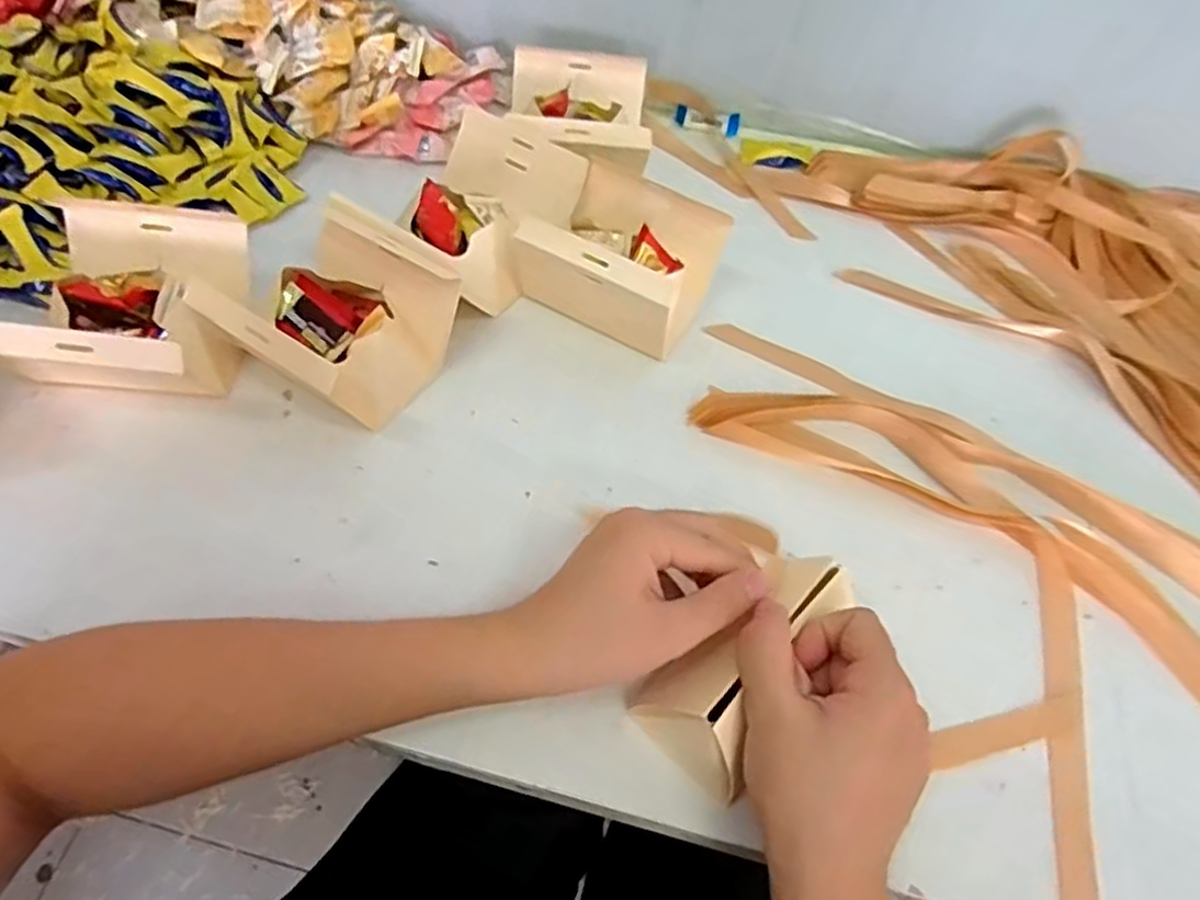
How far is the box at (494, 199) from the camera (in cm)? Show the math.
Endpoints: (556, 145), (465, 301)
Real size ≈ 14.8 cm
Size in the image = √((556 - 465)² + (301 - 145)²) = 181 px
Focal length ≈ 740 px
Distance = focal length · real size / size in the image = 740 · 14.8 / 181 = 60.5 cm
